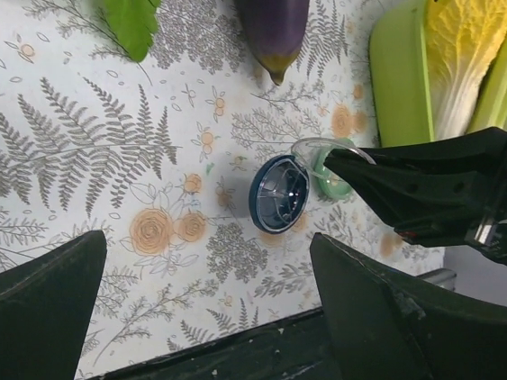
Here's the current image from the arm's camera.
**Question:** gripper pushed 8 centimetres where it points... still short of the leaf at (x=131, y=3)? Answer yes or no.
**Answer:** Yes.

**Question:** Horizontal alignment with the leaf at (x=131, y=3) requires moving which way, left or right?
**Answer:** Left.

